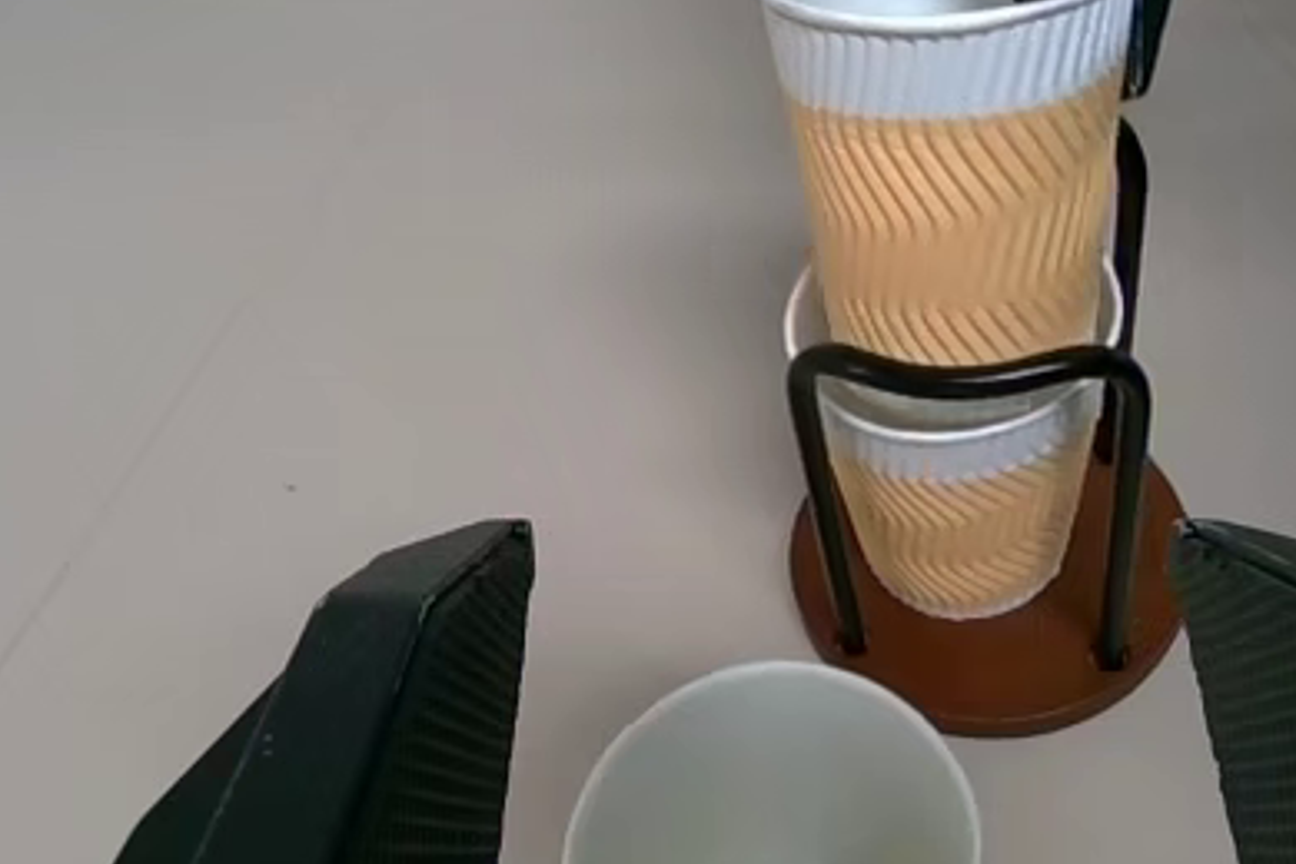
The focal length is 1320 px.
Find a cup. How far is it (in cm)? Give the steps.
Location: (952, 108)
Endpoints: (792, 119), (1110, 147)
Size in the image = sqrt((1110 - 792)**2 + (147 - 119)**2) = 319 px
True size ~ 5.6 cm
Depth = focal length * true size / size in the image = 1320 * 5.6 / 319 = 23.2 cm
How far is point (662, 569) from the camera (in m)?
0.37
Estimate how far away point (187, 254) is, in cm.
50.6
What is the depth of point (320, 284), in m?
0.48
